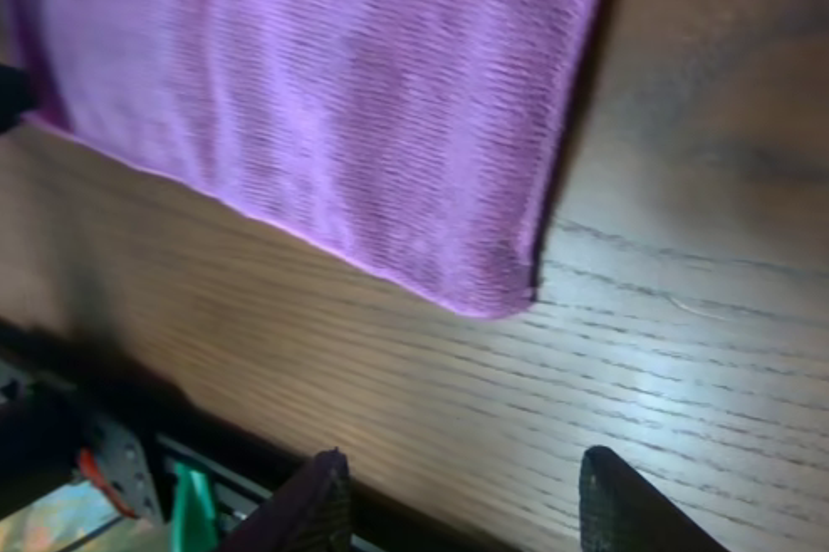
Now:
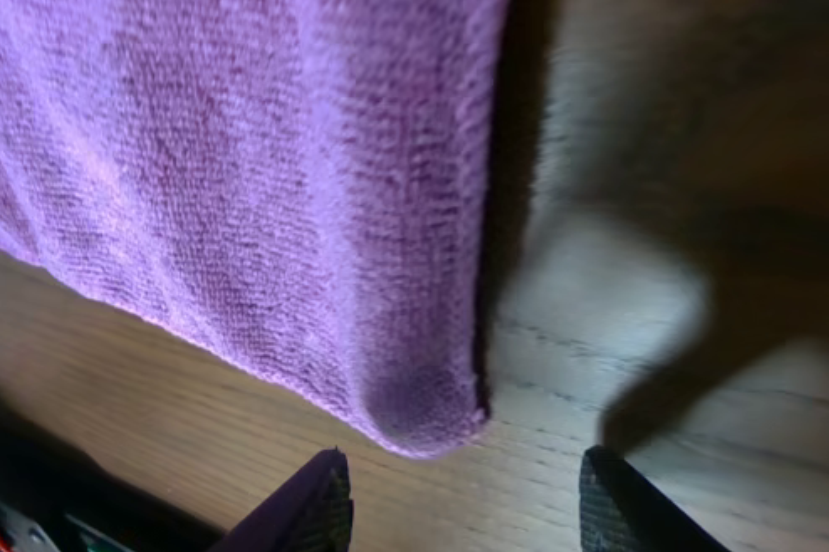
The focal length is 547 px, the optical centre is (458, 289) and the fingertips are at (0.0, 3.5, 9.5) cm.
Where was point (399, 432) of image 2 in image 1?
[473, 296]
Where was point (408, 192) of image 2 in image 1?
[522, 118]
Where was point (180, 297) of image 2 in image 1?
[335, 206]
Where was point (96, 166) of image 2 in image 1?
[297, 118]
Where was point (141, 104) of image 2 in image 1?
[355, 74]
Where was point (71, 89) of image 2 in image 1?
[303, 65]
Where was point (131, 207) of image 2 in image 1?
[322, 139]
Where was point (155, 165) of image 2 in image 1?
[350, 112]
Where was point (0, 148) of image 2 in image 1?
[227, 102]
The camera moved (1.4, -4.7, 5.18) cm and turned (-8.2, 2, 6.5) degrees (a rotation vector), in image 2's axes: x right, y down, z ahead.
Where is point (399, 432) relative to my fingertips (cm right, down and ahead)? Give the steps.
In image 1: (473, 296)
Lens distortion: small
Without the rotation = (473, 296) rotated by (8.2, -2, -6.5) degrees = (450, 217)
Parallax in y = 217 - 432 = -215 px
Pixels from centre = 217 - 289 = -72 px
Depth = (focal length × move down - pixels from centre × move ahead) / parallax = (547 × (-4.7) - (-72) × 5.18) / (-215) = (-2570.9 - (-372.96)) / (-215) = -2197.94 / (-215) = 10.2 cm
Right of the camera = (x - centre x) × depth / focal length = (399 - 458) × 10.2 / 547 = -1.1 cm
Down from the camera = (y - centre y) × depth / focal length = (432 - 289) × 10.2 / 547 = 2.7 cm
From the fingertips = (right, down, depth) - fingertips = (-1.1, 2.7, 10.2) - (0.0, 3.5, 9.5) = (-1.1, -0.8, 0.7) cm
Between the fingers? maybe
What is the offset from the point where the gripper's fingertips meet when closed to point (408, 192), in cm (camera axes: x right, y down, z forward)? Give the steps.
In image 1: (522, 118)
Lens distortion: small
Without the rotation = (522, 118) rotated by (8.2, -2, -6.5) degrees = (480, 23)
Parallax in y = 23 - 192 = -169 px
Pixels from centre = 23 - 289 = -266 px
Depth = (focal length × move down - pixels from centre × move ahead) / parallax = (547 × (-4.7) - (-266) × 5.18) / (-169) = (-2570.9 - (-1377.88)) / (-169) = -1193.02 / (-169) = 7.1 cm
Right of the camera = (x - centre x) × depth / focal length = (408 - 458) × 7.1 / 547 = -0.6 cm
Down from the camera = (y - centre y) × depth / focal length = (192 - 289) × 7.1 / 547 = -1.3 cm
From the fingertips = (right, down, depth) - fingertips = (-0.6, -1.3, 7.1) - (0.0, 3.5, 9.5) = (-0.6, -4.8, -2.4) cm
Between the fingers? no
